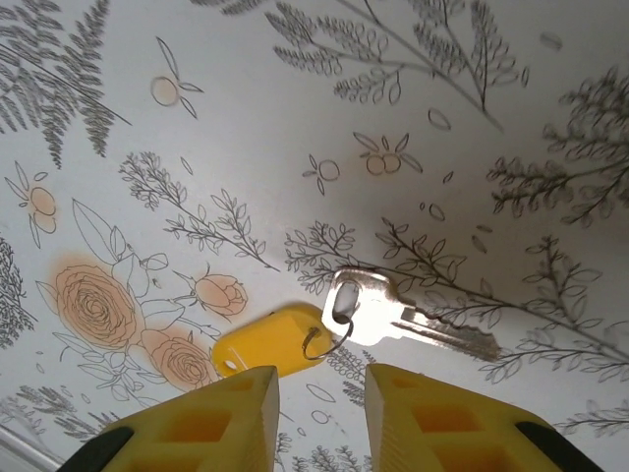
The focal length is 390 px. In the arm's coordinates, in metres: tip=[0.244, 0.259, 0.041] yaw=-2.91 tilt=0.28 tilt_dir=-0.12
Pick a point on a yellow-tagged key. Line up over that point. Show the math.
Yellow-tagged key: at (269, 341)
Where the gripper would land: (345, 318)
Error right in the picture ≈ -0.025 m
Error up in the picture ≈ -0.011 m
Picture right, in the arm's axes = (cos(yaw), sin(yaw)) = (cos(-2.91), sin(-2.91)) = (-0.973, -0.230)
Picture up, in the arm's axes = (-sin(yaw), cos(yaw)) = (0.230, -0.973)
Move = error right · picture right + error up · picture up = -0.025 · (-0.973, -0.230) + (-0.011) · (0.230, -0.973) = (0.022, 0.016) m
New position = tip + move = (0.244, 0.259) + (0.022, 0.016) = (0.266, 0.275) m
Length of the move = √(0.022² + 0.016²) = 0.027 m
Lined up already (within 0.02 m)? 0.027 ≥ 0.02, so no
